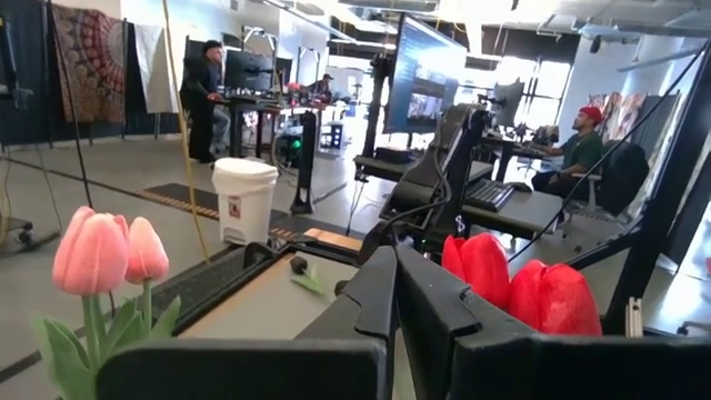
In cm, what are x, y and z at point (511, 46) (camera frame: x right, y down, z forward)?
(218.2, -224.5, 509.3)

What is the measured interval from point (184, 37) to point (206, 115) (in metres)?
1.621

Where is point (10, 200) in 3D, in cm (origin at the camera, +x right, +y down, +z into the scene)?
(-278.8, -2.4, 285.5)

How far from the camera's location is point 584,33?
4.777m

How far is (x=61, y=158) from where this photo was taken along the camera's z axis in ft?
13.219

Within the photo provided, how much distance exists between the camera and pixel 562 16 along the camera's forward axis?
480.8 centimetres

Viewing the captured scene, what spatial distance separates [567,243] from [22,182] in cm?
519.7

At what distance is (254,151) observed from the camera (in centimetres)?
484.0

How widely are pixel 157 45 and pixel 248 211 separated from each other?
396.5 centimetres

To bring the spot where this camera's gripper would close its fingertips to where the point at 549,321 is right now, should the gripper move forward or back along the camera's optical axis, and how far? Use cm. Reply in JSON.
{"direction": "forward", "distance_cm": 5.7}

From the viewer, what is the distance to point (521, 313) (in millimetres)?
188

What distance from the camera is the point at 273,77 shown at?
4486 millimetres

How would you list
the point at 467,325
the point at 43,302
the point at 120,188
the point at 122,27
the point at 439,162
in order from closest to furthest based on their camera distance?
1. the point at 467,325
2. the point at 439,162
3. the point at 43,302
4. the point at 120,188
5. the point at 122,27

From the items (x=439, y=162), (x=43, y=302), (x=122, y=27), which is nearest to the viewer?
(x=439, y=162)

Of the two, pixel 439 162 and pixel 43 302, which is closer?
pixel 439 162

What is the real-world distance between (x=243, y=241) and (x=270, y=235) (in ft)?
0.958

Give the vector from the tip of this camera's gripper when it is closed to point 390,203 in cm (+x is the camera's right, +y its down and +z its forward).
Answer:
(4.1, -1.9, 46.2)

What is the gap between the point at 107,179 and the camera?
11.919 ft

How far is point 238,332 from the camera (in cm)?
59.4

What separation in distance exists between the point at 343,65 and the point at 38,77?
3.684 metres

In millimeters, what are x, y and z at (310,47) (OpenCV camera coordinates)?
(-715, -2331, 5346)

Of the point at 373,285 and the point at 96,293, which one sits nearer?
the point at 373,285

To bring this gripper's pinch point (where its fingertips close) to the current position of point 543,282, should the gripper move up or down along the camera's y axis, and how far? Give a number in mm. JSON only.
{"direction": "down", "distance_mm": 21}

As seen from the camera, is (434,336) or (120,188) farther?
(120,188)

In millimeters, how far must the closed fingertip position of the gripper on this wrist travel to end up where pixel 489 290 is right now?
115

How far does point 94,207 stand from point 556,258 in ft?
13.297

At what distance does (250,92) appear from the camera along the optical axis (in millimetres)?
4350
